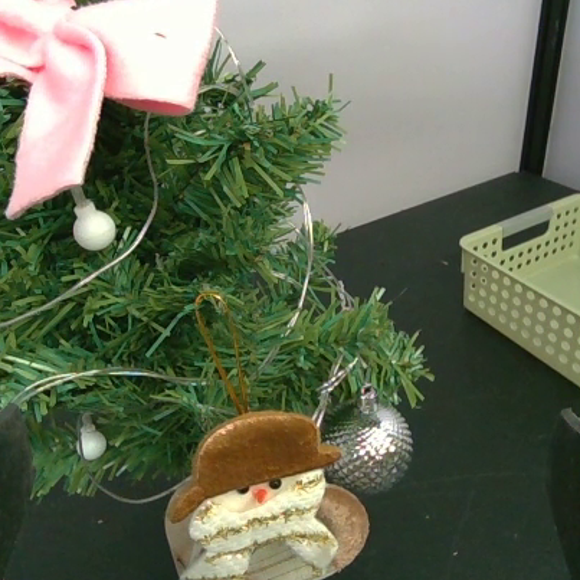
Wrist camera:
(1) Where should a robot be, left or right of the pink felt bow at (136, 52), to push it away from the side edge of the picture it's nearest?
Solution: left
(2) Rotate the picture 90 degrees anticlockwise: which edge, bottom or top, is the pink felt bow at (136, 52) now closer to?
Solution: bottom
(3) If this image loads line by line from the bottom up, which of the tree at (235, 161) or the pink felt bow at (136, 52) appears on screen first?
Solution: the tree
